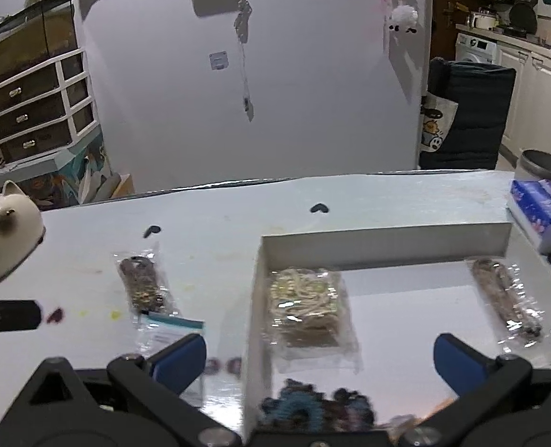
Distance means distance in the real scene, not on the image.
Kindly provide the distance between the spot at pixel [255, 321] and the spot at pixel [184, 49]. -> 39.8 inches
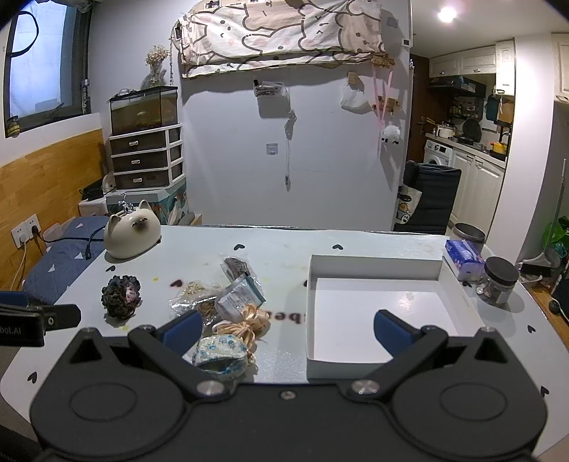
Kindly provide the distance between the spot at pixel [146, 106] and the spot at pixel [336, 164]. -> 38.6 inches
